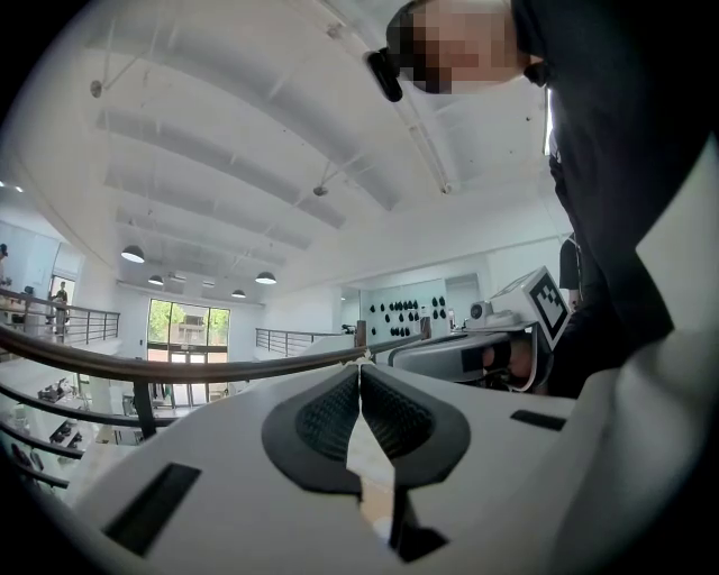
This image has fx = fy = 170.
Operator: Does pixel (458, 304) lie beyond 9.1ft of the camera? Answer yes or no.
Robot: yes
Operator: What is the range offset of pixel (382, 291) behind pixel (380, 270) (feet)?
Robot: approximately 6.9ft
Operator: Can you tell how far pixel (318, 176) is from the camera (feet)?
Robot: approximately 8.9ft
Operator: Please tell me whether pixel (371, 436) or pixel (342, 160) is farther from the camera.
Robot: pixel (342, 160)
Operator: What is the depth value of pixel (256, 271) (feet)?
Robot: approximately 19.2ft
